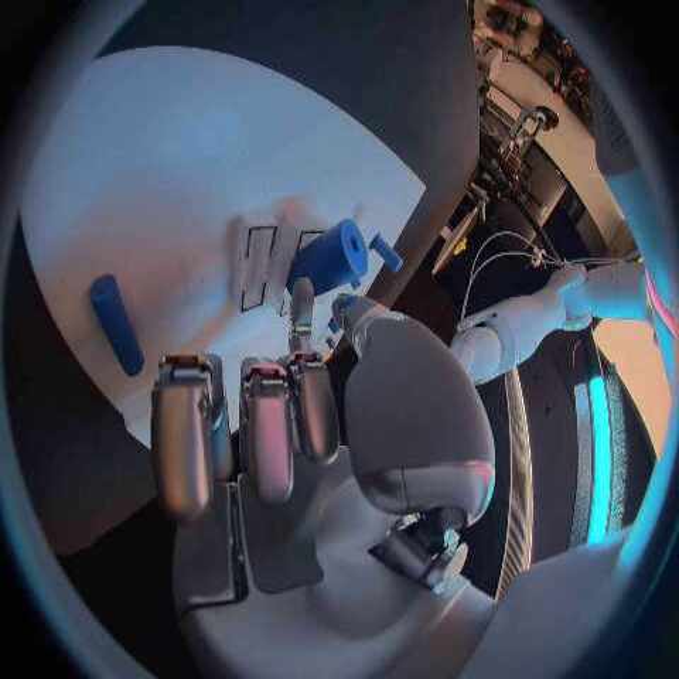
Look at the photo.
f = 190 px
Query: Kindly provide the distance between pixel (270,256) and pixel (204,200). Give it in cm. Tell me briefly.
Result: As the crow flies, pixel (270,256) to pixel (204,200) is 5.1 cm.
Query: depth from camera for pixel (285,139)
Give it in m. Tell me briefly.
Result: Along the camera's viewing axis, pixel (285,139) is 0.080 m out.
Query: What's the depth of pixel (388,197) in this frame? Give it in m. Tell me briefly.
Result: Pixel (388,197) is at a depth of 0.190 m.
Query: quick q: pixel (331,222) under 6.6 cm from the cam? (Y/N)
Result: N
